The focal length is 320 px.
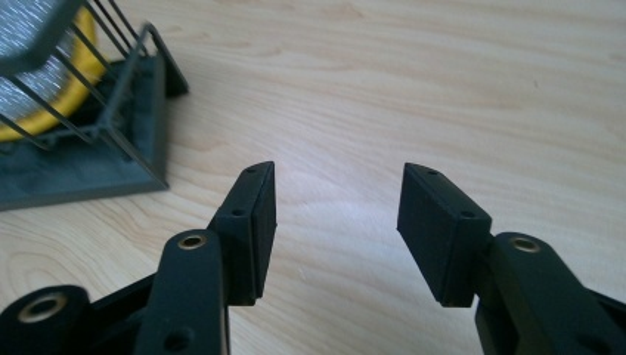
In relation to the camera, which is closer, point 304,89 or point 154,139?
point 154,139

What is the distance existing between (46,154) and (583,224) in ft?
1.03

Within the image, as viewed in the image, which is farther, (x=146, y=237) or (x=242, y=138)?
(x=242, y=138)

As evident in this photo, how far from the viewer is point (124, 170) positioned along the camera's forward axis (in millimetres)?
196

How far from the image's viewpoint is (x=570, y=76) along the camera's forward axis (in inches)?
7.99

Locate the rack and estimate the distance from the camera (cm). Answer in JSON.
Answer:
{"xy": [80, 173], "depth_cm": 20.2}

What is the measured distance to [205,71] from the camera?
266 mm

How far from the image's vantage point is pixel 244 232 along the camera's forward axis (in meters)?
0.07

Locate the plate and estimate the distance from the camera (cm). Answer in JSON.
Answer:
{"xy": [45, 89], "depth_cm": 16.5}

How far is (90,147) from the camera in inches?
7.91

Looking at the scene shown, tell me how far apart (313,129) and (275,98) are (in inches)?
1.73

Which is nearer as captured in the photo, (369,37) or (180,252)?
(180,252)

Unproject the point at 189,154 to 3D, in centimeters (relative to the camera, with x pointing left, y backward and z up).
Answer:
(8.5, -22.1, 1.6)

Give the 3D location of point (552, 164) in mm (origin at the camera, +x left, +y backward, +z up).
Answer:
(-132, -174, 7)

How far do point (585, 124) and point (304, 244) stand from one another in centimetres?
17.5

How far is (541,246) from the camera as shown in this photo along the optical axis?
0.224ft

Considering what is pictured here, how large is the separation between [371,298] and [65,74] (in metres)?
0.19

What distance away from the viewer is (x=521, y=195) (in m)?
0.17

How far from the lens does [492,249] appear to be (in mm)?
71
